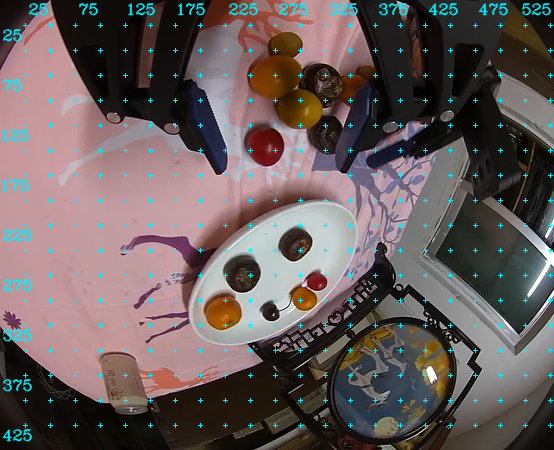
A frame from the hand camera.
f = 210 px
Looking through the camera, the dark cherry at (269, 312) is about 0.31 m away.
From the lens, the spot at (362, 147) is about 0.09 m away.
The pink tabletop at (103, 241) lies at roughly 0.14 m from the camera.
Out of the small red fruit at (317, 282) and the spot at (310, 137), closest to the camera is the spot at (310, 137).
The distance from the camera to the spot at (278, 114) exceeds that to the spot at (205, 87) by 0.04 m.
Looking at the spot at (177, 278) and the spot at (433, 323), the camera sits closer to the spot at (177, 278).
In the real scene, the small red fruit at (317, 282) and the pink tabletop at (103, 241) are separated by 0.30 m, point to point.
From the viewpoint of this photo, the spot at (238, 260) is 0.22 m away.
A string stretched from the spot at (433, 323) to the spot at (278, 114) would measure 0.55 m.
